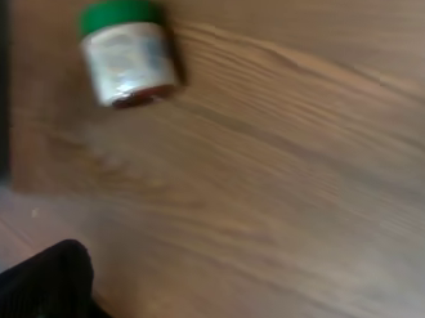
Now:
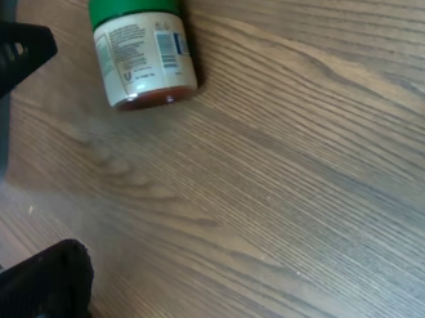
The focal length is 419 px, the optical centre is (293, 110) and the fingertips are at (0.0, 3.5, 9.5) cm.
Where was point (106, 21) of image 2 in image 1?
[94, 33]
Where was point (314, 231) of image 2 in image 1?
[294, 204]
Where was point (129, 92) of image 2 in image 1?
[119, 93]
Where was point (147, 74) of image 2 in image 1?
[134, 76]
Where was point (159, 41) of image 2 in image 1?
[142, 48]
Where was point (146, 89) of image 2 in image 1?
[134, 90]
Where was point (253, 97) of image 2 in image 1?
[228, 90]
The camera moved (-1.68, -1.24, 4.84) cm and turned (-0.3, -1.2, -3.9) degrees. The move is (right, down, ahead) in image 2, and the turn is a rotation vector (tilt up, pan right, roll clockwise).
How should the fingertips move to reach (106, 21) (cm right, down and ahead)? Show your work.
Match in image 1: (94, 33)
Lens distortion: small
Without the rotation = (94, 33) rotated by (0.3, 1.2, 3.9) degrees = (110, 19)
Shift in x = 110 − 106 = 4 px, too small to triangulate
Depth by eye ≈ 30.2 cm
Right of the camera = (x − centre x) × depth / focal length = (106 − 293) × 30.2 / 419 = -13.5 cm
Down from the camera = (y − centre y) × depth / focal length = (21 − 110) × 30.2 / 419 = -6.4 cm
From the fingertips = (right, down, depth) − fingertips = (-13.5, -6.4, 30.2) − (0.0, 3.5, 9.5) = (-13.5, -9.9, 20.7) cm
Would the fingertips close on that exact spot? no
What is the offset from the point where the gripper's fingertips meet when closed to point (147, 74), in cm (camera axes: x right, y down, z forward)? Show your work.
Match in image 1: (134, 76)
Lens distortion: small
Without the rotation = (134, 76) rotated by (0.3, 1.2, 3.9) degrees = (147, 64)
Shift in y = 64 − 74 = -10 px
Pixels from centre = 64 − 110 = -46 px
Depth = (focal length × move down − pixels from centre × move ahead) / shift = (419 × (-1.24) − (-46) × 4.84) / (-10) = (-519.56 − (-222.64)) / (-10) = -296.92 / (-10) = 29.7 cm
Right of the camera = (x − centre x) × depth / focal length = (147 − 293) × 29.7 / 419 = -10.3 cm
Down from the camera = (y − centre y) × depth / focal length = (74 − 110) × 29.7 / 419 = -2.6 cm
From the fingertips = (right, down, depth) − fingertips = (-10.3, -2.6, 29.7) − (0.0, 3.5, 9.5) = (-10.3, -6.1, 20.2) cm
Would the fingertips close on that exact spot? no
